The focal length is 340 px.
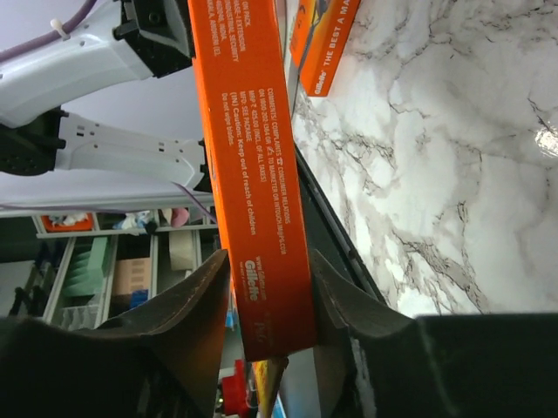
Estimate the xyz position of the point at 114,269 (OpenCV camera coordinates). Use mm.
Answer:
(-1289, 454, 2630)

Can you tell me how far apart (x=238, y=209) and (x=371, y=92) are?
0.251 m

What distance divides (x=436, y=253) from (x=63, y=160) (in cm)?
44.8

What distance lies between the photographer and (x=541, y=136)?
0.540ft

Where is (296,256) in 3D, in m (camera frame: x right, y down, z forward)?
(0.005, 0.014, 0.107)

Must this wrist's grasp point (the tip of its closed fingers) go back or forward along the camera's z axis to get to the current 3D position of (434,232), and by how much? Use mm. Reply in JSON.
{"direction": "forward", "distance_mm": 93}

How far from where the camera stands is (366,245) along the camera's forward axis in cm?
33.8

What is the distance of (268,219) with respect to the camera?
0.105m

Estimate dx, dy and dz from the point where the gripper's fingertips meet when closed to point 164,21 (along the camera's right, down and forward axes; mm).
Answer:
(-61, -128, 45)

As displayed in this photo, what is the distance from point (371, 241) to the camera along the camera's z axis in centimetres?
32.8

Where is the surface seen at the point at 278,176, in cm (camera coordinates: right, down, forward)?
(-0.1, -1.0, 10.4)

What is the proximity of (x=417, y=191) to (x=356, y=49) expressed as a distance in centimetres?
16.2

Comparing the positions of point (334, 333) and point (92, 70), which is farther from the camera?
point (92, 70)

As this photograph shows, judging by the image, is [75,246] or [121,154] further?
[75,246]

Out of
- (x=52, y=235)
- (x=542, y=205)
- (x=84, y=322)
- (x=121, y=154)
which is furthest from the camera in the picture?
(x=52, y=235)

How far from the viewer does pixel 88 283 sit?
99.21 inches

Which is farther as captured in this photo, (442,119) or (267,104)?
(442,119)

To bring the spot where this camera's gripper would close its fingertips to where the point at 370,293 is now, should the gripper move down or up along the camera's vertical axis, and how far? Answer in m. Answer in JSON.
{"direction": "down", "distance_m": 0.061}

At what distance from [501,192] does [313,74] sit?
0.252 meters

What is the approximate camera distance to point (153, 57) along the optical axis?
0.317 m

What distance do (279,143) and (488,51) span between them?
16.1cm

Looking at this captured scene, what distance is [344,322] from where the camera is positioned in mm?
71

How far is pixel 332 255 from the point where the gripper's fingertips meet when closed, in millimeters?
280

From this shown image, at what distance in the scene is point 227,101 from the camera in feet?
0.328

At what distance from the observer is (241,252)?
0.346ft

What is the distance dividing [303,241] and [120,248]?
117.90 inches

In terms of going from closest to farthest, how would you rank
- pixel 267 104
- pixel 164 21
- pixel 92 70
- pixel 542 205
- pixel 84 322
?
pixel 267 104 < pixel 542 205 < pixel 164 21 < pixel 92 70 < pixel 84 322
